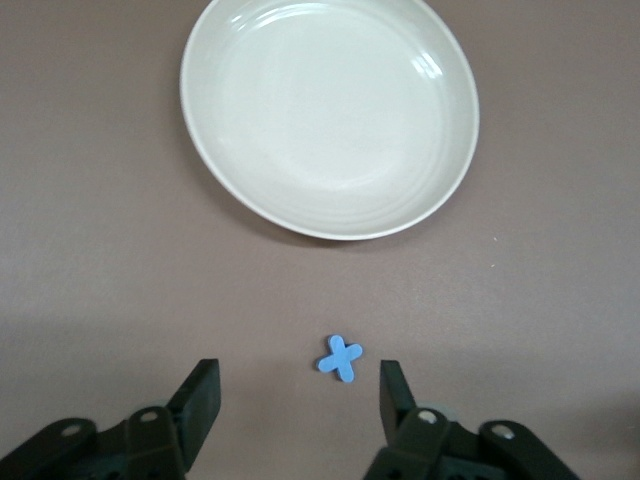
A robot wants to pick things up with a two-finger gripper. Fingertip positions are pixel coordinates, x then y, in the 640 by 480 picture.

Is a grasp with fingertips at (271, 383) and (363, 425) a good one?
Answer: No

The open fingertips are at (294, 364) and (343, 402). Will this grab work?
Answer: No

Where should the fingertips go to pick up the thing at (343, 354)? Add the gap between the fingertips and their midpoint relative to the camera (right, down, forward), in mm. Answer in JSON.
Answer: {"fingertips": [[321, 406], [344, 307]], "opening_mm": 62, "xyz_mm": [6, 70, 243]}

